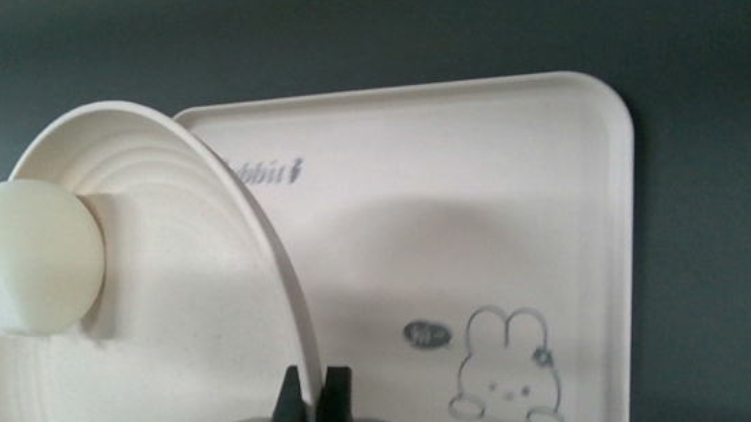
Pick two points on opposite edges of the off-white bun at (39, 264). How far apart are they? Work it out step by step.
Actual size ~ 6.1 cm
Endpoints: (4, 182), (67, 329)
Size in the image = sqrt((67 - 4)**2 + (329 - 182)**2) = 160 px
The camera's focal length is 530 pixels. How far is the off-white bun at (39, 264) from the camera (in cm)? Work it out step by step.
Depth = focal length * actual size / size in the image = 530 * 6.1 / 160 = 20.2 cm
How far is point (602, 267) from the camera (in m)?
0.261
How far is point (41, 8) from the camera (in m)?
0.463
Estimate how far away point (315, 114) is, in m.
0.334
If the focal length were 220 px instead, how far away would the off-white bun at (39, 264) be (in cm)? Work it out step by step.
Depth = focal length * actual size / size in the image = 220 * 6.1 / 160 = 8.4 cm
